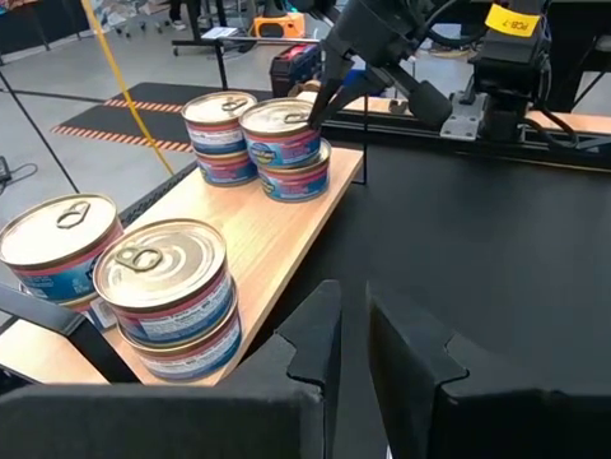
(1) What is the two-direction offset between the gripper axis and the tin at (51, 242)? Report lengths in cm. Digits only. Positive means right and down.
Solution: (-20.3, 5.4)
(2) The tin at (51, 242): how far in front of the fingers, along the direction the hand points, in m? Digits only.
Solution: 0.185
